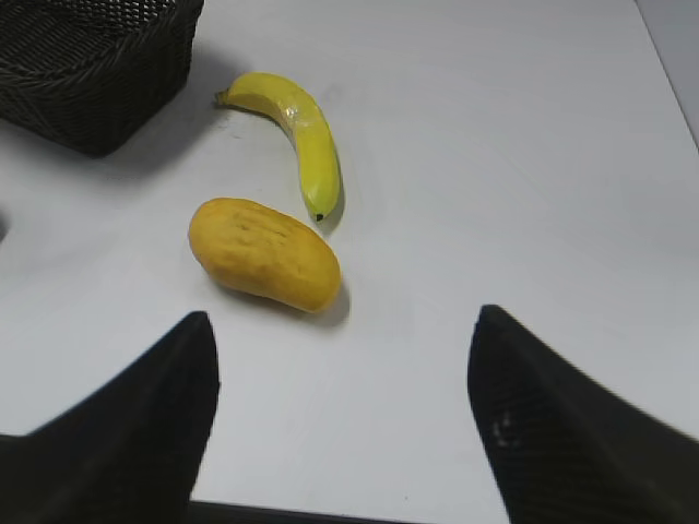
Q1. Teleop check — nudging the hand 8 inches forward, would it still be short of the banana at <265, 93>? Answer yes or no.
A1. Yes

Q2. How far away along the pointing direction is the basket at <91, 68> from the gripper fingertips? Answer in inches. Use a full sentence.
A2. Ignoring sideways offset, the basket at <91, 68> is ahead of the fingertips along the tool axis by 11.5 inches.

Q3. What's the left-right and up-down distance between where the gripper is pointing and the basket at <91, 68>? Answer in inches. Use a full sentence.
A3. The in-plane displacement between the gripper axis and the basket at <91, 68> amounts to 6.7 inches left and 1.1 inches up.

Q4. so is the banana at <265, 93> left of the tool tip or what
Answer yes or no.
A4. Yes

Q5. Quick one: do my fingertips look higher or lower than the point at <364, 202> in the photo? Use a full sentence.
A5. The fingertips are lower in the photo.

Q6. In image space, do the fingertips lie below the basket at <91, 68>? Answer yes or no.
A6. Yes.

